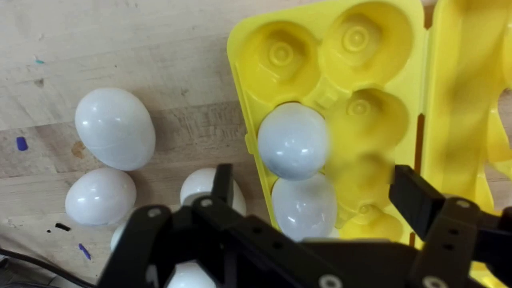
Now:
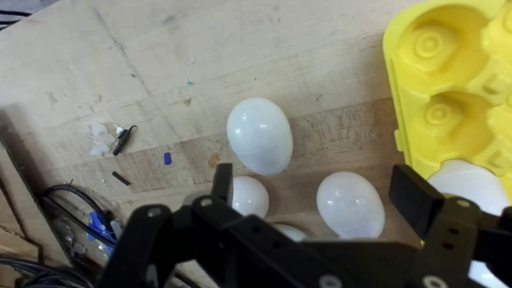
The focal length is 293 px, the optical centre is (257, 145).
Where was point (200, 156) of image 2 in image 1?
[61, 143]
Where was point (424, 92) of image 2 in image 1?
[268, 101]
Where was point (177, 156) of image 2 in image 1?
[34, 141]
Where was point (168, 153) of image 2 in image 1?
[22, 138]
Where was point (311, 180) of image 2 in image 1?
[182, 173]
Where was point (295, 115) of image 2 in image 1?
[162, 107]
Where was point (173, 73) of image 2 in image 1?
[17, 47]
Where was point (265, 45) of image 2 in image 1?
[123, 31]
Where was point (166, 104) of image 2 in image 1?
[12, 82]
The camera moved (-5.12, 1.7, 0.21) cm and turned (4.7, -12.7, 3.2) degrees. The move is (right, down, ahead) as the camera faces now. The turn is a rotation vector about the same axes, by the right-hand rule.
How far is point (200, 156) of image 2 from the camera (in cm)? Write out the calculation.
Match in image 1: (61, 143)
Lens distortion: small
Corrected for the turn = (61, 143) rotated by (-4.7, 12.7, -3.2) degrees = (144, 174)
Disparity in x = 144 - 200 = -56 px
Pixels from centre = 144 - 257 = -113 px
Depth = (focal length * move right - pixels from centre * move ahead) / disparity = (293 * (-5.12) - (-113) * 0.21) / (-56) = (-1500.16 - (-23.73)) / (-56) = -1476.43 / (-56) = 26.4 cm
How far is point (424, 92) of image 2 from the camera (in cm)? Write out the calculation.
Match in image 1: (268, 101)
Lens distortion: small
Corrected for the turn = (268, 101) rotated by (-4.7, 12.7, -3.2) degrees = (332, 122)
Disparity in x = 332 - 424 = -92 px
Pixels from centre = 332 - 257 = 75 px
Depth = (focal length * move right - pixels from centre * move ahead) / disparity = (293 * (-5.12) - 75 * 0.21) / (-92) = (-1500.16 - 15.75) / (-92) = -1515.91 / (-92) = 16.5 cm
